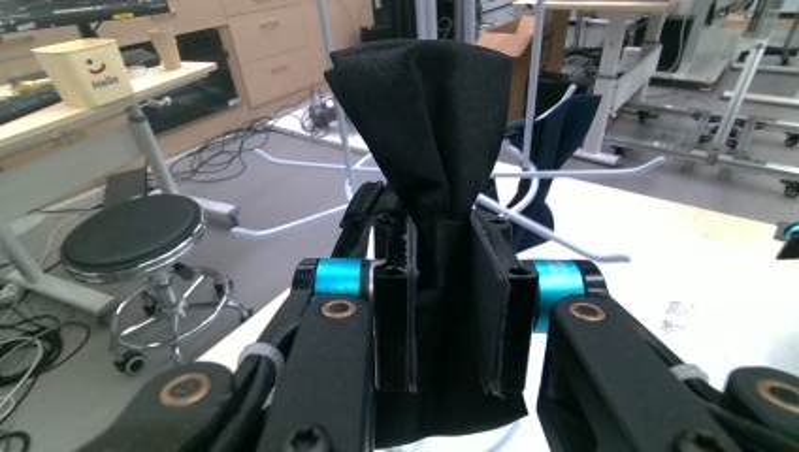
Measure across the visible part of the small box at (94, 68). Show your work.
Real size ~ 17.7 cm
Edge pixels: (52, 81), (120, 61)
Size in pixels = sqrt((120 - 52)**2 + (81 - 61)**2) = 71 px
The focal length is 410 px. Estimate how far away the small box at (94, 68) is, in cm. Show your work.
Distance from the camera = focal length * real size / size in pixels = 410 * 17.7 / 71 = 102.2 cm
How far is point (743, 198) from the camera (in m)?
1.683
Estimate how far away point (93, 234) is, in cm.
97.1
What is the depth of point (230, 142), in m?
2.493
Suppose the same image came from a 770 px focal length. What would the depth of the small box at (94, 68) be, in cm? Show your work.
Distance from the camera = focal length * real size / size in pixels = 770 * 17.7 / 71 = 192.0 cm
